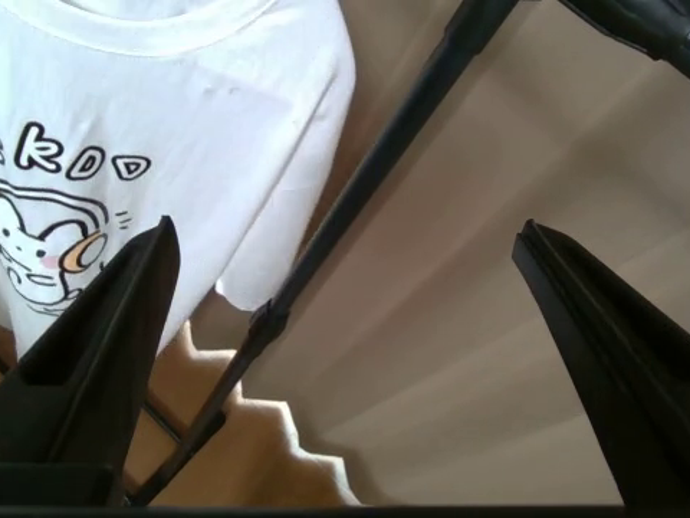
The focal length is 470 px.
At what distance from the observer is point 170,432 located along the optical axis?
104.8 cm

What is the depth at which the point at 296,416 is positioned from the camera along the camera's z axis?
3.824ft

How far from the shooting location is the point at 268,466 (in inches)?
44.15

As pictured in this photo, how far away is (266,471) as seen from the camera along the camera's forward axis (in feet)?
3.657

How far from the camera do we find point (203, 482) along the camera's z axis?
3.405 feet

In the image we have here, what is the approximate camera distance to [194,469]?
1.044 metres

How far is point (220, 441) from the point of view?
3.616 feet

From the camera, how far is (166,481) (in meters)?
0.994

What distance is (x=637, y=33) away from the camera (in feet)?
0.630
